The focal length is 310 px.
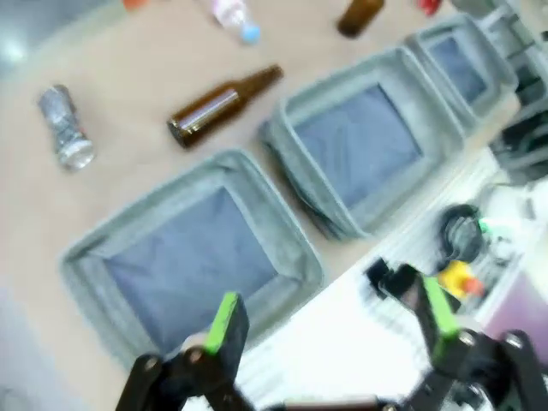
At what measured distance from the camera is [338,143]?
1.634ft

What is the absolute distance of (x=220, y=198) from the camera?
1.451 feet

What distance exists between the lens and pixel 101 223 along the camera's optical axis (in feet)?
1.05

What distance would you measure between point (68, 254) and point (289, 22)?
1.763 ft

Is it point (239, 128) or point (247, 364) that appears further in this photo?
point (247, 364)

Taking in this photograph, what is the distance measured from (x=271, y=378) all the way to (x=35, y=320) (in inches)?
17.59

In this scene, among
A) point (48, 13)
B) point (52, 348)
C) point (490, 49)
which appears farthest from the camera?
point (490, 49)

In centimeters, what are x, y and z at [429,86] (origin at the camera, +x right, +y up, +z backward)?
(27.4, 21.9, -46.9)

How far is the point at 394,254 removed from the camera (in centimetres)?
67.2

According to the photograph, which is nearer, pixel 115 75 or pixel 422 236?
pixel 115 75

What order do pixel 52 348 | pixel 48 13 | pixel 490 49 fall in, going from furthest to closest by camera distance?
1. pixel 490 49
2. pixel 48 13
3. pixel 52 348

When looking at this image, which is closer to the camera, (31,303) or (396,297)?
(31,303)

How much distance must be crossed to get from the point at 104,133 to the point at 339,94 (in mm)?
389

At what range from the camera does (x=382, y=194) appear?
0.50 metres

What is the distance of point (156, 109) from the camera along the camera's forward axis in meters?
0.44

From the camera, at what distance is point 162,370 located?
93 millimetres

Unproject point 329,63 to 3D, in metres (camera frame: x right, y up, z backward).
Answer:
(0.103, 0.272, -0.527)

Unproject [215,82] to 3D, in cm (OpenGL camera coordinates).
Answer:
(-9.5, 20.7, -46.8)

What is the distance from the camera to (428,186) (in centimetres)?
44.2

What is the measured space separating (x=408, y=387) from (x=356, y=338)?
0.740ft

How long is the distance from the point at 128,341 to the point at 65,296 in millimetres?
127

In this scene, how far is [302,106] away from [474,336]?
435 millimetres

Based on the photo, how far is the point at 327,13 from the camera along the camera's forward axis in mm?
545
